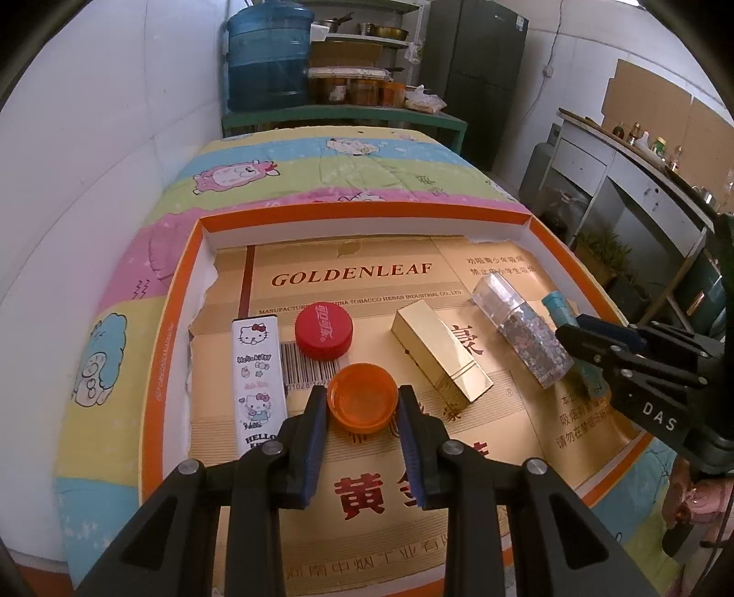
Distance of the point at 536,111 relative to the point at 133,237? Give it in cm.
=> 236.3
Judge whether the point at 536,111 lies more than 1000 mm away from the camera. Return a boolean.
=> True
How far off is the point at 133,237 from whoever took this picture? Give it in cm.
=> 21.7
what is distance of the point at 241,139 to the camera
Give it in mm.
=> 438
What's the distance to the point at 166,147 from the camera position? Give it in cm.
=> 28.5
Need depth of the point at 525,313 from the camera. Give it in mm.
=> 152
